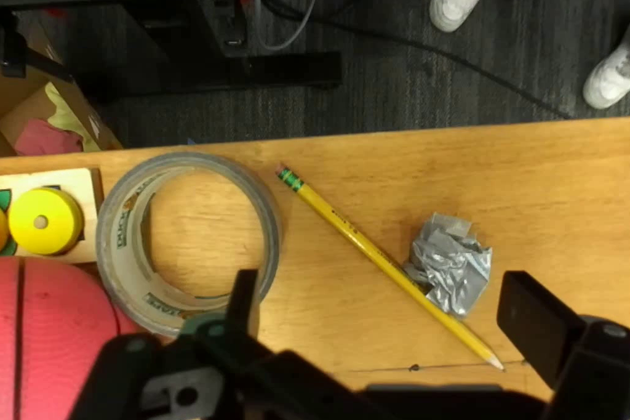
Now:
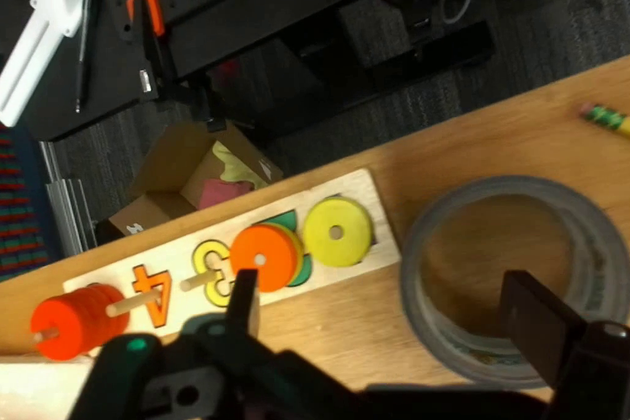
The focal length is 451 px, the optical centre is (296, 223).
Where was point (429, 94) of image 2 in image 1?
[279, 101]
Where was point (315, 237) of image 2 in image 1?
[19, 222]
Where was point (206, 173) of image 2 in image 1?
[32, 111]
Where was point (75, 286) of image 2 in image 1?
out of view
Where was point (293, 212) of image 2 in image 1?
[8, 191]
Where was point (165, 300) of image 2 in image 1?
out of view
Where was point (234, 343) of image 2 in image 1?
on the gripper
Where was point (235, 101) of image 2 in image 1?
[85, 44]
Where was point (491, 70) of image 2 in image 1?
[336, 98]
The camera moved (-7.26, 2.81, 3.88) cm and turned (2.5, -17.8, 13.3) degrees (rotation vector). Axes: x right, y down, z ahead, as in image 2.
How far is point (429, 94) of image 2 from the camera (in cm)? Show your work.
In image 1: (279, 101)
Lens distortion: small
With the camera's turn undone = (279, 101) rotated by (-2.5, 17.8, -13.3) degrees = (394, 110)
Disparity in x = 394 − 429 = -35 px
Pixels from centre = 394 − 296 = 98 px
Depth = (focal length × move right − pixels from centre × move ahead) / disparity = (451 × (-7.26) − 98 × 3.88) / (-35) = (-3274.26 − 380.24) / (-35) = -3654.5 / (-35) = 104.4 cm
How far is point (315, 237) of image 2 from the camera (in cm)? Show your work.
In image 1: (19, 222)
Lens distortion: small
With the camera's turn undone = (19, 222) rotated by (-2.5, 17.8, -13.3) degrees = (192, 282)
Disparity in x = 192 − 315 = -123 px
Pixels from centre = 192 − 296 = -104 px
Depth = (focal length × move right − pixels from centre × move ahead) / disparity = (451 × (-7.26) − (-104) × 3.88) / (-123) = (-3274.26 − (-403.52)) / (-123) = -2870.74 / (-123) = 23.3 cm
